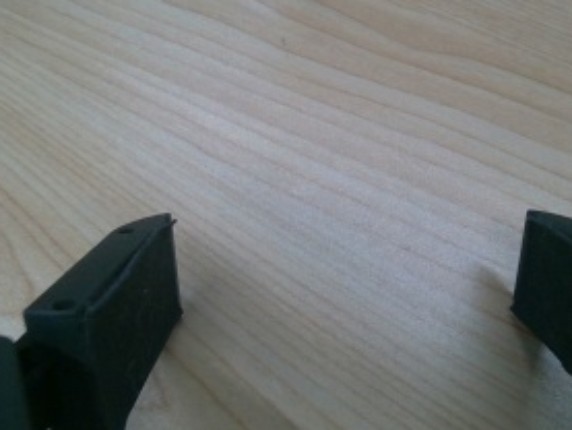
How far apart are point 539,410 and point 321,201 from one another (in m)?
0.07

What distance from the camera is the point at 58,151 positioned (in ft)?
0.42

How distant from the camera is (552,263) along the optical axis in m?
0.08

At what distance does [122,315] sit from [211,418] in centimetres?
3.9

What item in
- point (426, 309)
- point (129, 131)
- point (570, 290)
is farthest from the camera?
point (129, 131)

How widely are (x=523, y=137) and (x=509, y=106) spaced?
12 millimetres

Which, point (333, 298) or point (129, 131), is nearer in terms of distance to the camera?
point (333, 298)

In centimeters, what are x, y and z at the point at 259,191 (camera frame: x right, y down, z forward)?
(-0.7, -0.6, 12.0)

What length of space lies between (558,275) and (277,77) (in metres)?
0.10

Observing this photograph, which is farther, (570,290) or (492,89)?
(492,89)

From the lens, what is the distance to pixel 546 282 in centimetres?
7.8

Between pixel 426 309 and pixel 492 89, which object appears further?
pixel 492 89

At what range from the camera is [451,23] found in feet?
0.48

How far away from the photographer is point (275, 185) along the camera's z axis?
12.0 centimetres

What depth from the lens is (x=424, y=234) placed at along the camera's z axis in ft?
0.36

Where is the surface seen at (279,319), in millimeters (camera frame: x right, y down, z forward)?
(-1, 24, 103)

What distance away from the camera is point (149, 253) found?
0.08 meters

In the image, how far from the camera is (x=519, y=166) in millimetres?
119

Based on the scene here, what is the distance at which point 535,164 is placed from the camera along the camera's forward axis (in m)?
0.12

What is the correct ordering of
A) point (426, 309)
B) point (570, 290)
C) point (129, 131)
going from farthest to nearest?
1. point (129, 131)
2. point (426, 309)
3. point (570, 290)

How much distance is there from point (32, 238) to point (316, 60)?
0.10 meters

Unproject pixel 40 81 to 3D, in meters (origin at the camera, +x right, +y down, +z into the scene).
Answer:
(-0.077, -0.042, 0.143)

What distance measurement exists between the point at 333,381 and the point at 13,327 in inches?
2.86
